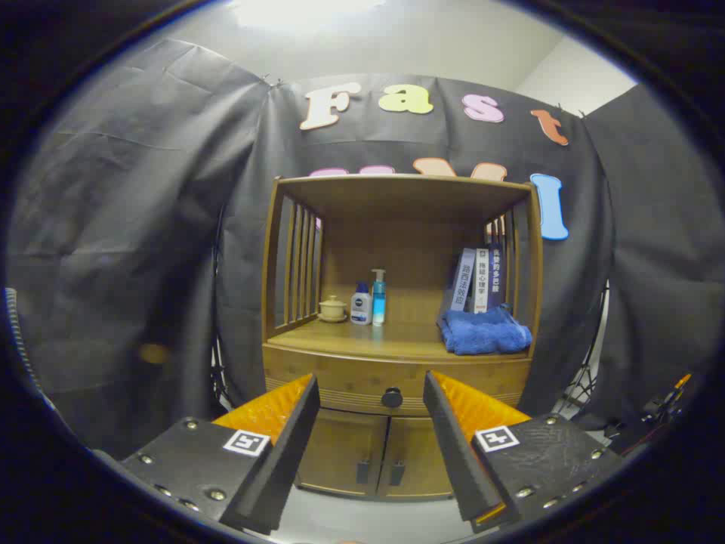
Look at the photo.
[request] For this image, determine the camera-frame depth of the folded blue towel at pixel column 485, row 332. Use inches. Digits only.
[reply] 16.3
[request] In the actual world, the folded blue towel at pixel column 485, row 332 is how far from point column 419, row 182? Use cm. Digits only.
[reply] 38.0
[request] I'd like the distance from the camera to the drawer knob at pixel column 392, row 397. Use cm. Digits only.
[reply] 37.3
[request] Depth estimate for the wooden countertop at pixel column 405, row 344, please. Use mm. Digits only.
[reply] 512
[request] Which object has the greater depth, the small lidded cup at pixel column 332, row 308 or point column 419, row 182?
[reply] small lidded cup at pixel column 332, row 308
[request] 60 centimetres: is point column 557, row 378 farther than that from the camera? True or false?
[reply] true
